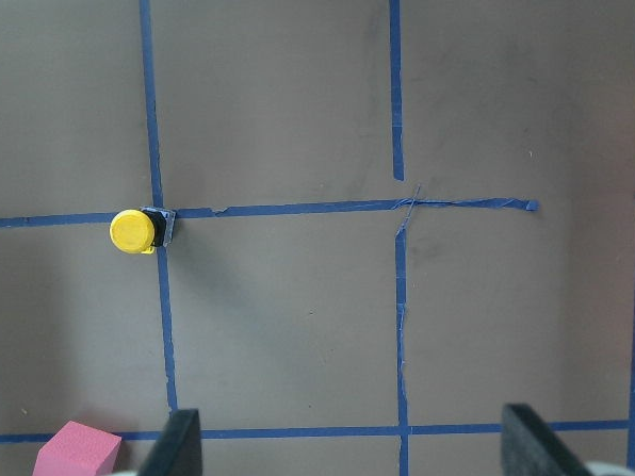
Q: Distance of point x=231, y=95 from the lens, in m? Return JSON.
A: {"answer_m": 0.482}
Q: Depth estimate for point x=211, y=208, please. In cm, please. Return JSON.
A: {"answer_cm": 49.6}
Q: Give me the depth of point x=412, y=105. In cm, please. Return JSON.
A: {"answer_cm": 47.9}
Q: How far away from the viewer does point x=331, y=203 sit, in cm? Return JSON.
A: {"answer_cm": 49.2}
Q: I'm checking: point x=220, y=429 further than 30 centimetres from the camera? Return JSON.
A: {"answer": true}
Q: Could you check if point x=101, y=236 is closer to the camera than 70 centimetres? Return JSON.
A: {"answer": true}
